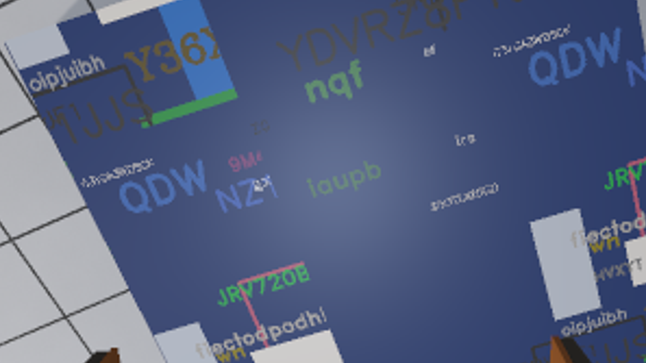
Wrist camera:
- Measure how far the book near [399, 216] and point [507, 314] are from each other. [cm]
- A string stretched from the book near [399, 216] to point [507, 314] would measure 4.9 centimeters.
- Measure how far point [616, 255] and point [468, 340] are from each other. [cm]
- A string stretched from point [616, 255] to point [468, 340] would measure 5.4 centimeters.
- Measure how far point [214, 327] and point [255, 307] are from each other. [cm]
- A string stretched from point [214, 327] to point [255, 307] would measure 1.5 centimeters.
